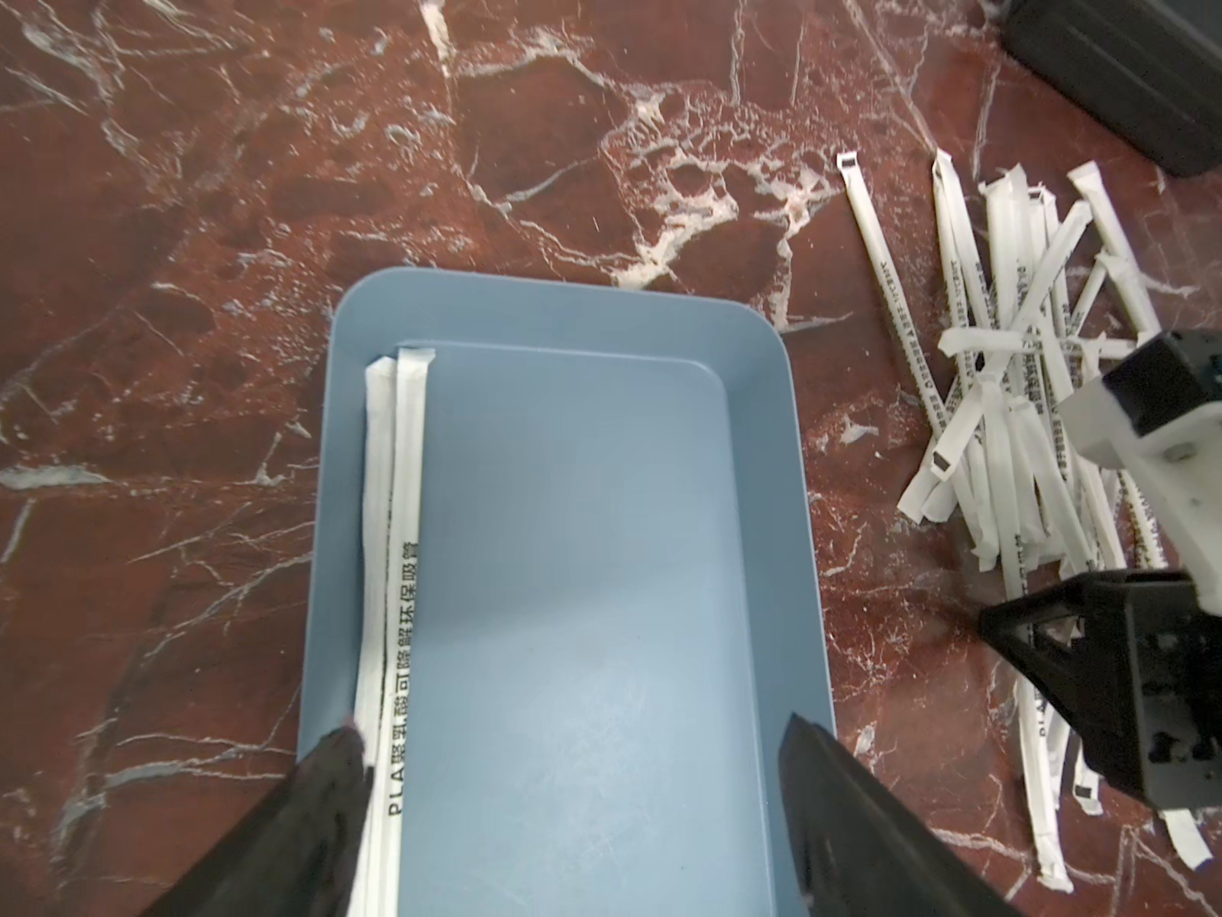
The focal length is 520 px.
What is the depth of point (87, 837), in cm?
16.7
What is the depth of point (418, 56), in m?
0.262
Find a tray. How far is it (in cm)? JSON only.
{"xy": [619, 641], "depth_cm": 21.7}
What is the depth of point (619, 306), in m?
0.225
